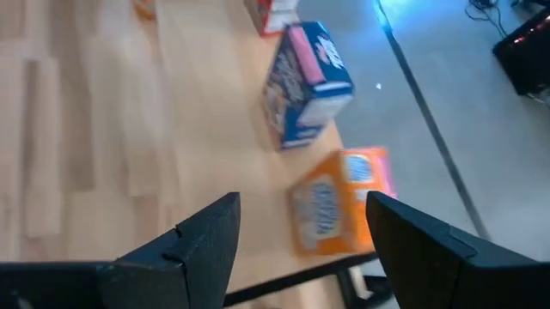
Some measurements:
From the wrist camera's point of view, how high or low is the blue cereal box near column 308, row 91 relative to the gripper's aim? Use a full sentence.
In the eye-in-hand camera, the up/down gap between the gripper's aim and the blue cereal box near column 308, row 91 is 2.5 centimetres up.
distance from fingertips to the orange box near column 327, row 194? Reply in plain English.
Straight-line range from the fingertips to the orange box near column 327, row 194: 11.7 centimetres.
Looking down from my wrist, is the blue cereal box near column 308, row 91 off to my left? True or false?
False
